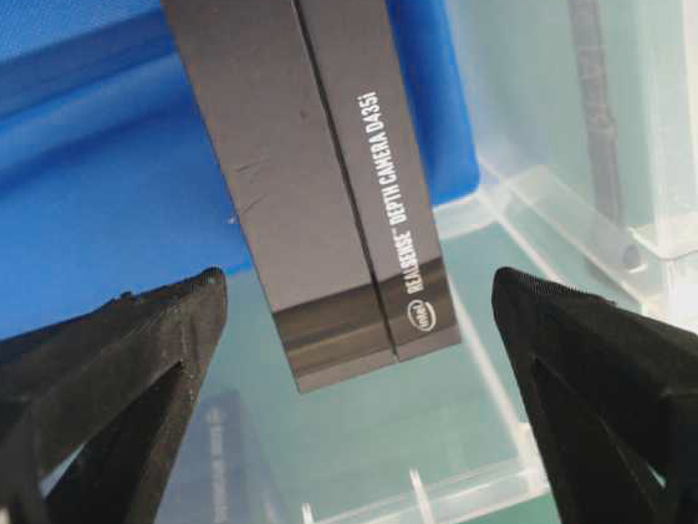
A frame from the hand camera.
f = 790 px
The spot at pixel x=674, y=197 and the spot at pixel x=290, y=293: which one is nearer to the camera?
spot at pixel x=674, y=197
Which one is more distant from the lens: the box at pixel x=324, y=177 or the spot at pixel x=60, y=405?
box at pixel x=324, y=177
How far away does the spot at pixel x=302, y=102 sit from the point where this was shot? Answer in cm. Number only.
20.3
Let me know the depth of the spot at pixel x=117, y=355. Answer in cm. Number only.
11.4
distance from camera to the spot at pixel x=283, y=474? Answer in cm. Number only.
22.8
